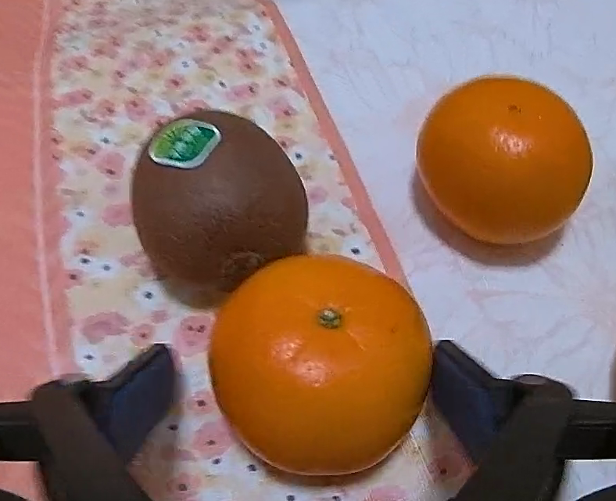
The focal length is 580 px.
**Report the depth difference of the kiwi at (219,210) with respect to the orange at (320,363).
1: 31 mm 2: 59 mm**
1

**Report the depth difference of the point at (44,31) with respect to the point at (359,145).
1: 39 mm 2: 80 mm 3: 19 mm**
1

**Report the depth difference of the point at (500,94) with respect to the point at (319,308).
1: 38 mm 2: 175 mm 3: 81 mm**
1

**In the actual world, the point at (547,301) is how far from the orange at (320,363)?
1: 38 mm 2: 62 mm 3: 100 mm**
3

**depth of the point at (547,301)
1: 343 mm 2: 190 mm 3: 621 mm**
2

